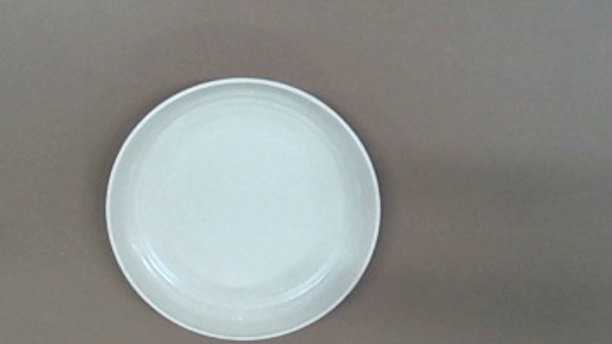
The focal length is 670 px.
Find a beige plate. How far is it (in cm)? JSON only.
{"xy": [242, 208], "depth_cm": 50.5}
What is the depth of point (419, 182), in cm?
50.3
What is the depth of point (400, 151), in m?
0.496
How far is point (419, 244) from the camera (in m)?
0.516
